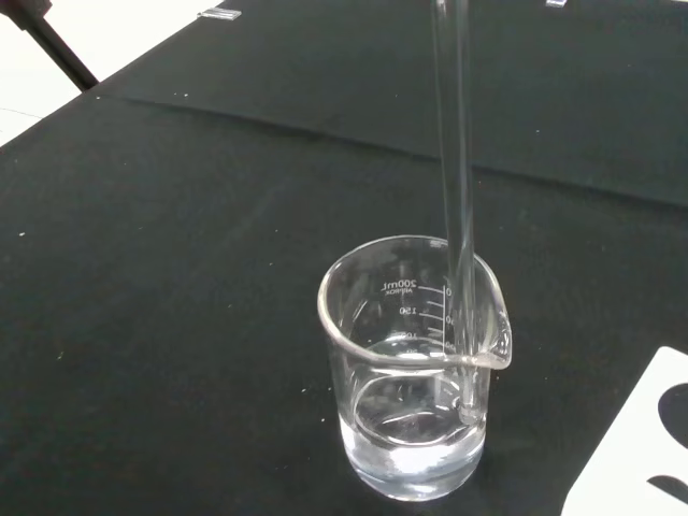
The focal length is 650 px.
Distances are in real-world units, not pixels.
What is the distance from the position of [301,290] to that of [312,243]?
4.2 centimetres

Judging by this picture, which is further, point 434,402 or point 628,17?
point 628,17

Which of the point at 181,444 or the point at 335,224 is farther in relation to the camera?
the point at 335,224

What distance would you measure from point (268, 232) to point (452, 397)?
0.658 feet

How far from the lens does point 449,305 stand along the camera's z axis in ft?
0.906

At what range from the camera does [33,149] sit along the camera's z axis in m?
0.526

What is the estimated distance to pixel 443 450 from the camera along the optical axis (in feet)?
0.865

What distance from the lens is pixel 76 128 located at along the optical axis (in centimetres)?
54.4

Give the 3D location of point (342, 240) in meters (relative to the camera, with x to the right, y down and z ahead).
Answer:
(-0.003, -0.012, 0.413)

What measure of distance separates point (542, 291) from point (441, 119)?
0.188 m

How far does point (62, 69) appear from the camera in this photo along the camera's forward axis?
0.599m

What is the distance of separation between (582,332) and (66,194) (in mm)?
360

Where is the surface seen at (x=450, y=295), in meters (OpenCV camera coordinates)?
(0.043, 0.015, 0.271)

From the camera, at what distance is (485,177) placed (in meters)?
0.449

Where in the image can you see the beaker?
[412,371]

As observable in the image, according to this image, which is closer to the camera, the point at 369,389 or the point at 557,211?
the point at 369,389

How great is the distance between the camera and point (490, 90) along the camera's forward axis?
0.532 metres

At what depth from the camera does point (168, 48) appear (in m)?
0.646
